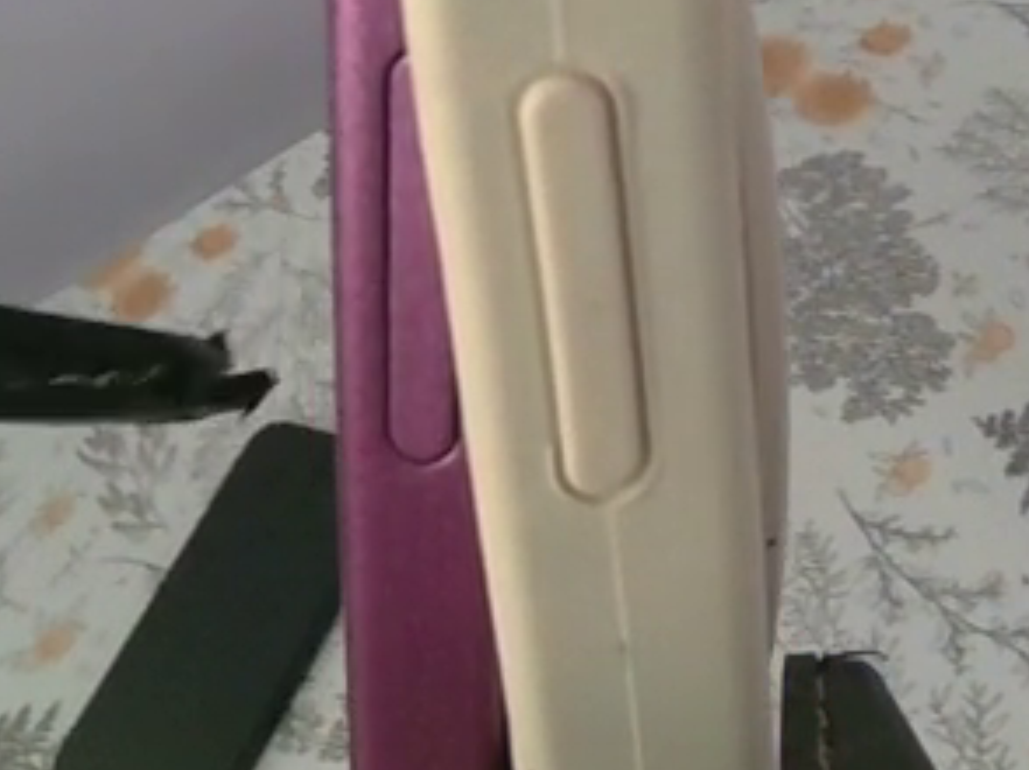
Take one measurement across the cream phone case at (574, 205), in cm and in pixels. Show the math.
True size ≈ 1.4 cm
Opposite edges: (435, 211), (771, 197)
Size in the image = sqrt((771 - 435)^2 + (211 - 197)^2) = 336 px
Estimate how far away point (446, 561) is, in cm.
6.6
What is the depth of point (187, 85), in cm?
71.2
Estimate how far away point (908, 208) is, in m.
0.579
